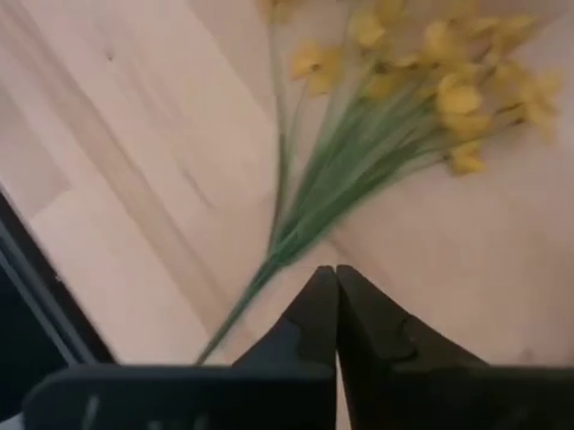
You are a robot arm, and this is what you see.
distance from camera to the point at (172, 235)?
26.4 cm.
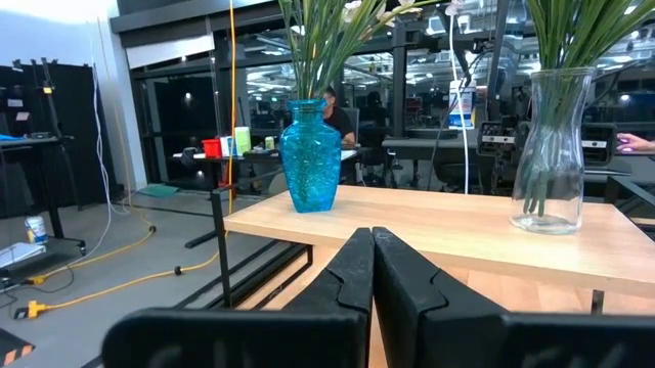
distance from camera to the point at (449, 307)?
5.8 cm.
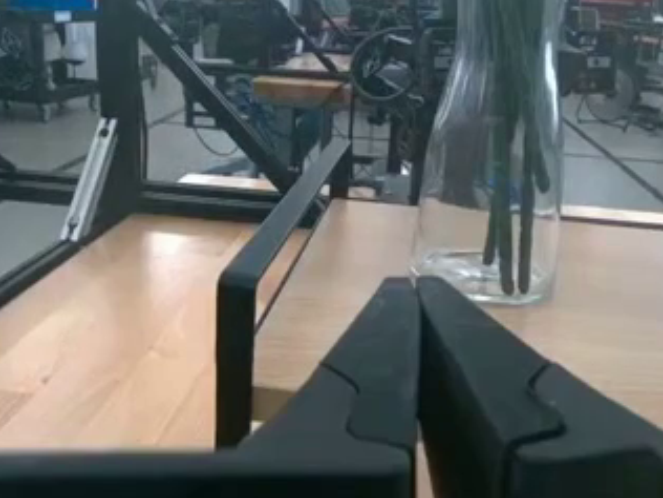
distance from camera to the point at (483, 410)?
7.0 cm.
